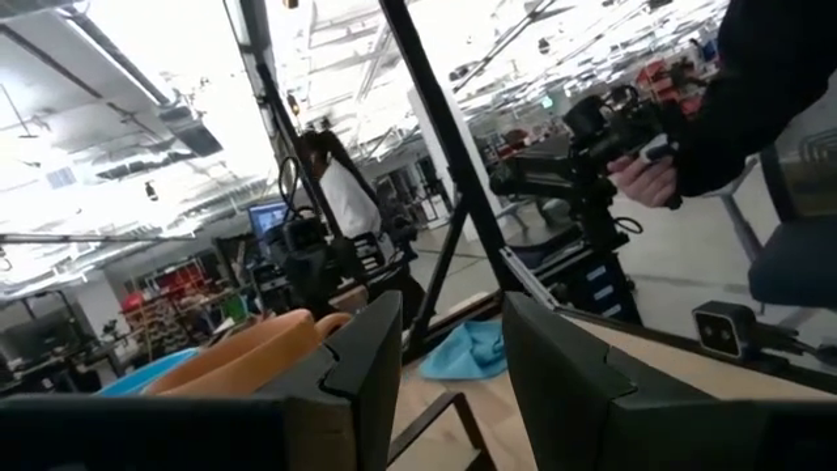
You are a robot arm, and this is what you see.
Query: how far to the orange-brown mug from the fingertips
Result: 4.8 inches
